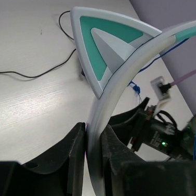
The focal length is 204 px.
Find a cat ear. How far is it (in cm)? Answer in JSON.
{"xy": [107, 39], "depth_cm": 11.3}
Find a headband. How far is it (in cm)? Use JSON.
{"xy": [113, 89], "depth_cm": 11.7}
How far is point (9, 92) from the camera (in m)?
0.481
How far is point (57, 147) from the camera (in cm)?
9.7
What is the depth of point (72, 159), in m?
0.083
